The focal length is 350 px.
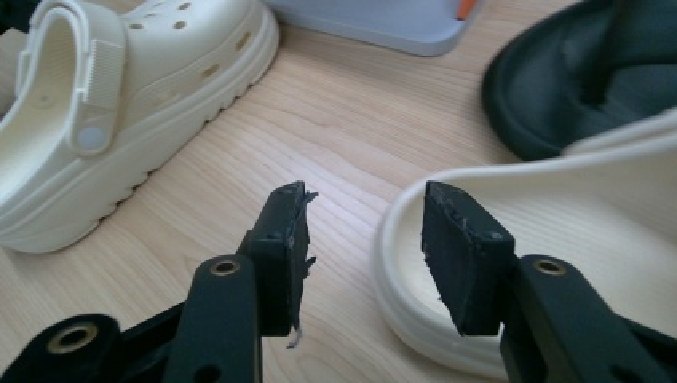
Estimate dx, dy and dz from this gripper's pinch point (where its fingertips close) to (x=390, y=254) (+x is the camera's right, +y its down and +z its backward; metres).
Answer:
(0.017, 0.025, -0.061)

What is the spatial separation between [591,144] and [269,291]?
7.11 inches

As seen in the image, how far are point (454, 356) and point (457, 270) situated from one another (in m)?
0.095

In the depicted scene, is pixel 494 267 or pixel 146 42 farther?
pixel 146 42

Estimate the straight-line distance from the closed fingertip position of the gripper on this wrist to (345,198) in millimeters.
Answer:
105

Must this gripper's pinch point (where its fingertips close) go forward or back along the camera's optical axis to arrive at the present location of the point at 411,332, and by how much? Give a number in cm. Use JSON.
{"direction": "forward", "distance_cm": 4.9}

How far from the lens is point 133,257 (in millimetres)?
229

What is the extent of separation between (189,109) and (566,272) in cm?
25.7

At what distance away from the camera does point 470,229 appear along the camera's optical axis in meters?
0.076

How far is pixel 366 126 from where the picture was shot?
24.1cm

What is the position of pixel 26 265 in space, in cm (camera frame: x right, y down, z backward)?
(-22.1, 5.3, -24.5)

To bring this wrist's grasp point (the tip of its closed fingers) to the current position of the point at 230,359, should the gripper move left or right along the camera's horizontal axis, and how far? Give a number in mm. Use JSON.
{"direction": "left", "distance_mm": 24}

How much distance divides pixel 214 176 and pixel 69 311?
124 millimetres

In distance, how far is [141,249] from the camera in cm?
23.0

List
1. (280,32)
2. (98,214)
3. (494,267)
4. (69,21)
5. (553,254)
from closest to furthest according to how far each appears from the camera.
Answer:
(494,267)
(553,254)
(69,21)
(98,214)
(280,32)

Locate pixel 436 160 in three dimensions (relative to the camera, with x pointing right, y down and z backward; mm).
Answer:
(62, -19, -217)

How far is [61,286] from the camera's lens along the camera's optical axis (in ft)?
0.753

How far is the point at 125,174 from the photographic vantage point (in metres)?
0.243

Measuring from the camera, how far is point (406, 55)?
267mm

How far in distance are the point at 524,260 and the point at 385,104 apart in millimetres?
192

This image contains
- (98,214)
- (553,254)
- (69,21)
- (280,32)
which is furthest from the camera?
(280,32)

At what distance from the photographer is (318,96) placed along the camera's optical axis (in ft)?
0.868

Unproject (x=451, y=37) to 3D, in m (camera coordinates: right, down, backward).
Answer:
(0.082, -0.111, -0.250)

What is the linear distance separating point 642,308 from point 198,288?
19.3cm

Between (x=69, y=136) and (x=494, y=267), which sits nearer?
(x=494, y=267)

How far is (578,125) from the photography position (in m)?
0.187
